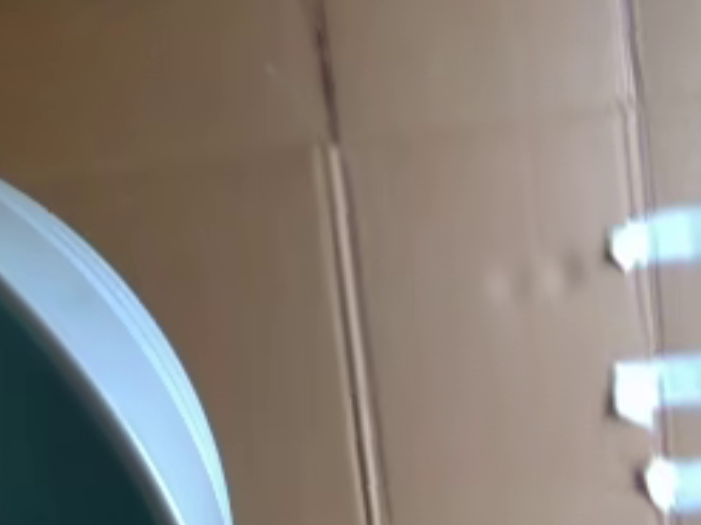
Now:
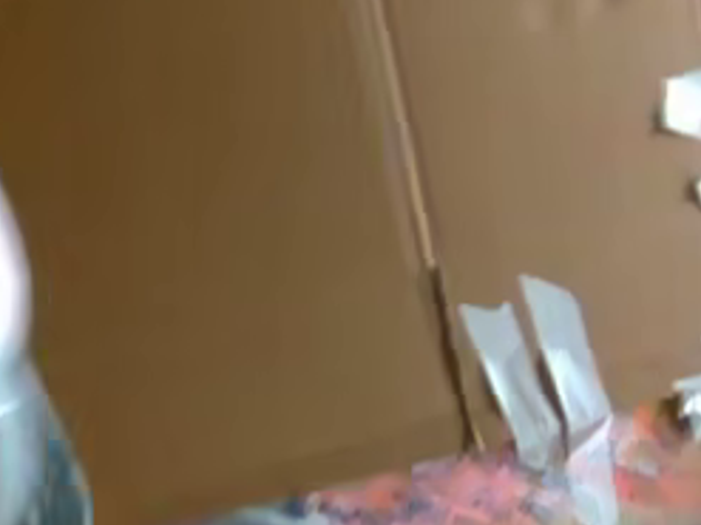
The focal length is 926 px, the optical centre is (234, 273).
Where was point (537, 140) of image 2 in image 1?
[494, 413]
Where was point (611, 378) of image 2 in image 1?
out of view
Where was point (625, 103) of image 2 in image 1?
[580, 383]
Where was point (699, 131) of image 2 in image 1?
[646, 420]
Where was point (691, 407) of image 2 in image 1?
out of view
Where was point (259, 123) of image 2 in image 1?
[215, 365]
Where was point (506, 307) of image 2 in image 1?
out of view
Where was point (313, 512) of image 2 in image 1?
out of view
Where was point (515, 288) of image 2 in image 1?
out of view
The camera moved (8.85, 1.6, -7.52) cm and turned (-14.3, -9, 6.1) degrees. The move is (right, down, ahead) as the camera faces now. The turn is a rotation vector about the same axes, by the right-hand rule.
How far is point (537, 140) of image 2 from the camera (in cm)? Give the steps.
Same point in image 1: (494, 413)
Lens distortion: small
Without the rotation = (494, 413) rotated by (14.3, 9, -6.1) degrees = (661, 144)
Parallax in x = 661 - 537 = 124 px
Pixels from centre = 661 - 234 = 427 px
Depth = (focal length * move right - pixels from centre * move ahead) / parallax = (926 * 8.85 - 427 * (-7.52)) / 124 = (8195.1 - (-3211.04)) / 124 = 11406.14 / 124 = 92.0 cm
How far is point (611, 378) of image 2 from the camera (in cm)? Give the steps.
Same point in image 1: out of view, so can't triangulate
Estimated depth ≈ 100.5 cm
